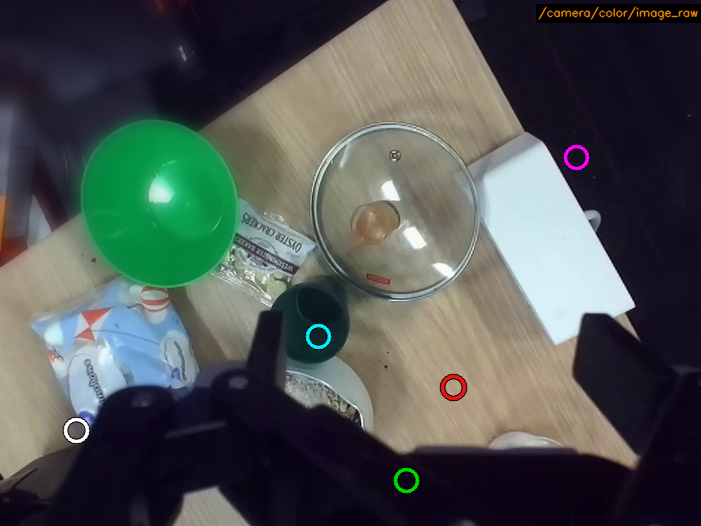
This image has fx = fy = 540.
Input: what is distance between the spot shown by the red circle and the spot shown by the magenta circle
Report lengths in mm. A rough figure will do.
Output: The distance is about 875 mm.
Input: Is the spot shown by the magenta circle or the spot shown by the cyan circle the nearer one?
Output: The spot shown by the cyan circle sits closer.
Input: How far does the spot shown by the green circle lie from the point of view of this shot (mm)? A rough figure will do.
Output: 78 mm from the camera.
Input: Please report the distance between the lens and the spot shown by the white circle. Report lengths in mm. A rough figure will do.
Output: 630 mm, roughly.
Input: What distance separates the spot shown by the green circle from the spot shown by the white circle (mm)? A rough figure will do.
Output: It comes to 668 mm.
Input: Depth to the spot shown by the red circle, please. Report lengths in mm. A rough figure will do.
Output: Around 580 mm.
